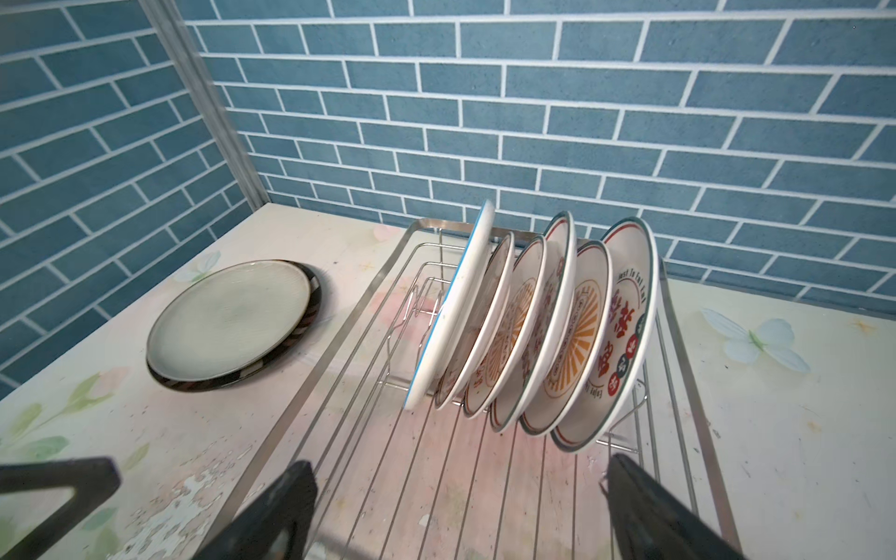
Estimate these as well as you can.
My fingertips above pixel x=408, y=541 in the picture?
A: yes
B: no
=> A: yes
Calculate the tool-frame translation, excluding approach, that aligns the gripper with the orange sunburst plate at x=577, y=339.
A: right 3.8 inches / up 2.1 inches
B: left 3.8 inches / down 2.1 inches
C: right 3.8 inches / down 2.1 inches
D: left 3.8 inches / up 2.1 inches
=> C: right 3.8 inches / down 2.1 inches
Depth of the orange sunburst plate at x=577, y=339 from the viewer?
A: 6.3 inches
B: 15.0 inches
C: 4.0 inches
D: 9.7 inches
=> D: 9.7 inches
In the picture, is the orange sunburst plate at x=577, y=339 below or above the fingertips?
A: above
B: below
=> A: above
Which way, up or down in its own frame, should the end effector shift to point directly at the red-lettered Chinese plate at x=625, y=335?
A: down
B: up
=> A: down
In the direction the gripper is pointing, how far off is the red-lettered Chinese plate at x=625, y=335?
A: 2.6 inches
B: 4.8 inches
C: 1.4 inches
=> B: 4.8 inches
